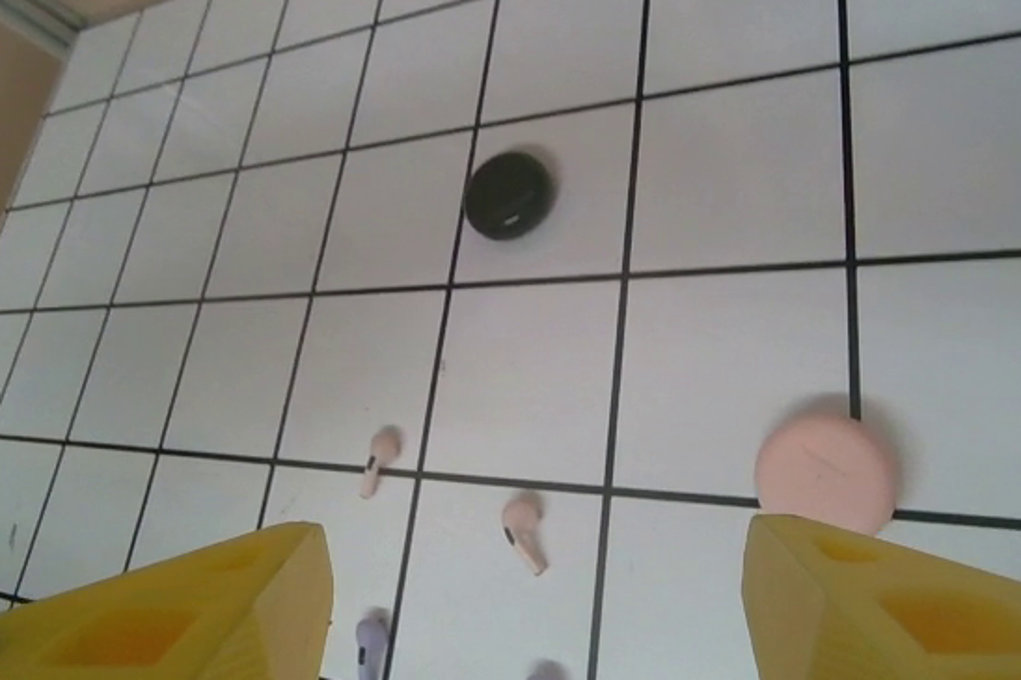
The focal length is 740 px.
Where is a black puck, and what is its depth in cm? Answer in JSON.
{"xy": [509, 194], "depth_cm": 38.0}
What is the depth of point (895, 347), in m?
0.286
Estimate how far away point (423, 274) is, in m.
0.411
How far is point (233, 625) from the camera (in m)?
0.066
